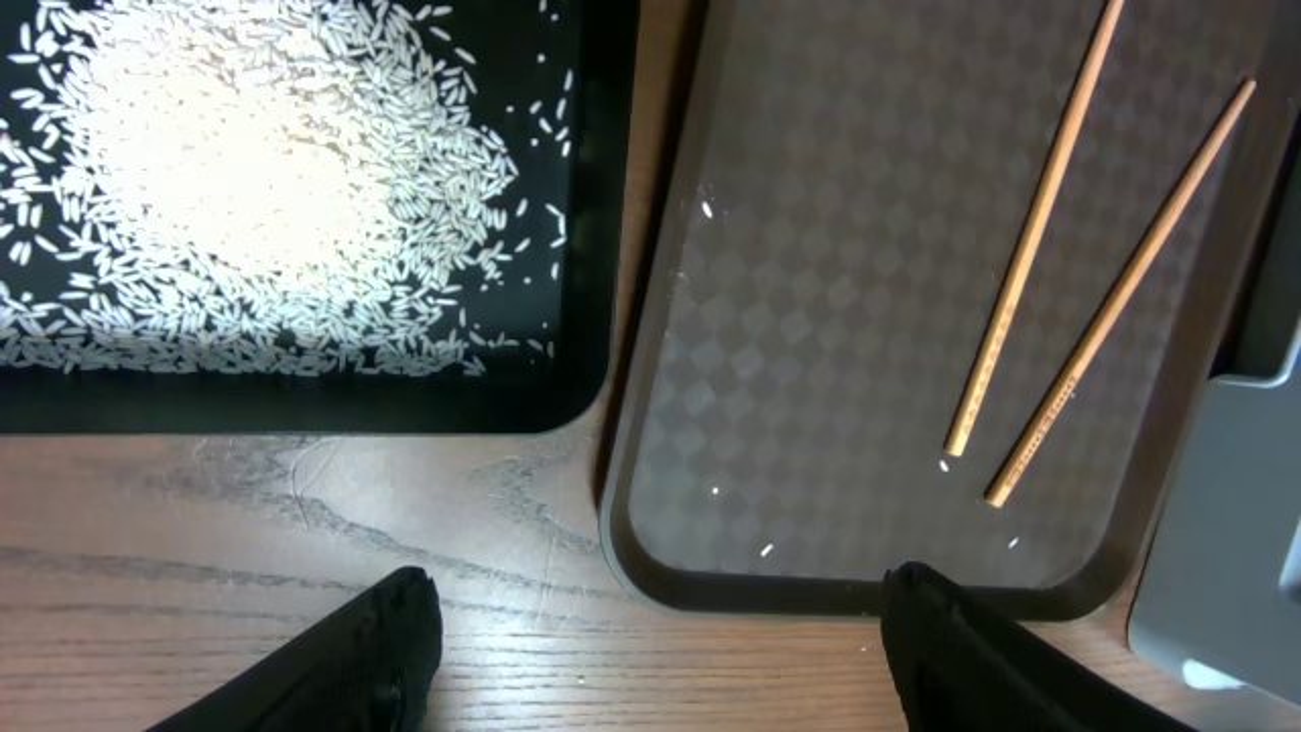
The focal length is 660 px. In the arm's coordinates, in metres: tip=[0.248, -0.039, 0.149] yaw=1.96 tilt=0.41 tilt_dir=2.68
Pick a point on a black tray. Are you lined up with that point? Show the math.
Black tray: at (535, 393)
Where the gripper would land: (524, 391)
Error right in the image ~ 0.005 m
Error up in the image ~ -0.002 m
Image right, in the arm's axes = (cos(yaw), sin(yaw)) = (cos(1.96), sin(1.96)) = (-0.379, 0.925)
Image up, in the arm's axes = (-sin(yaw), cos(yaw)) = (-0.925, -0.379)
Move = error right * image right + error up * image up = 0.005 * (-0.379, 0.925) + (-0.002) * (-0.925, -0.379) = (0.000, 0.005) m
Target = tip + move = (0.248, -0.039) + (0.000, 0.005) = (0.248, -0.034) m
Length of the move = sqrt(0.000**2 + 0.005**2) = 0.005 m
Lined up (within 0.02 m)? 0.005 < 0.02, so yes
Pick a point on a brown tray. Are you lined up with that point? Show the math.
Brown tray: at (875, 114)
Where the gripper would land: (524, 391)
Error right in the image ~ 0.139 m
Error up in the image ~ 0.102 m
Image right, in the arm's axes = (cos(yaw), sin(yaw)) = (cos(1.96), sin(1.96)) = (-0.379, 0.925)
Image up, in the arm's axes = (-sin(yaw), cos(yaw)) = (-0.925, -0.379)
Move = error right * image right + error up * image up = 0.139 * (-0.379, 0.925) + 0.102 * (-0.925, -0.379) = (-0.147, 0.090) m
Target = tip + move = (0.248, -0.039) + (-0.147, 0.090) = (0.101, 0.051) m
Length of the move = sqrt((-0.147)**2 + 0.090**2) = 0.172 m
Lined up (within 0.02 m)? 0.172 >= 0.02, so no
